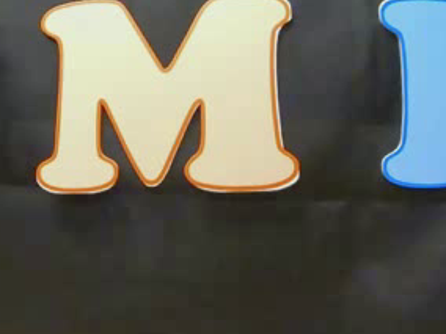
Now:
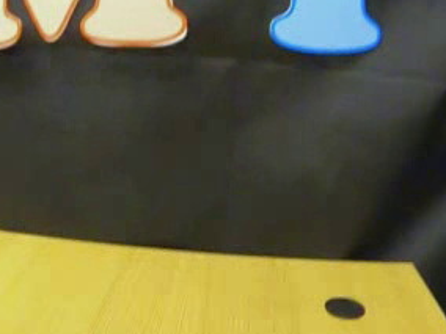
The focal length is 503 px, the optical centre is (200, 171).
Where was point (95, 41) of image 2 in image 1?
[200, 187]
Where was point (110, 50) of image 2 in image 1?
[216, 195]
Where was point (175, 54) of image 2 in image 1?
[284, 197]
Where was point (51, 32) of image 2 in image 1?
[151, 176]
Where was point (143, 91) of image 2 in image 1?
[250, 235]
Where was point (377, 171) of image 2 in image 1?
out of view
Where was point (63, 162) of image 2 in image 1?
[166, 310]
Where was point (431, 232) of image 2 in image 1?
out of view
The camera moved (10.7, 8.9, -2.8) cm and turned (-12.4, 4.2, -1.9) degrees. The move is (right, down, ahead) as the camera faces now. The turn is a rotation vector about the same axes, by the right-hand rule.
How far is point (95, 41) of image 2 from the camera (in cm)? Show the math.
In image 1: (200, 187)
Lens distortion: too large to triangulate
Estimated depth ≈ 71.8 cm
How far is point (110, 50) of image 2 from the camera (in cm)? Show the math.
In image 1: (216, 195)
Lens distortion: too large to triangulate
Estimated depth ≈ 72.3 cm
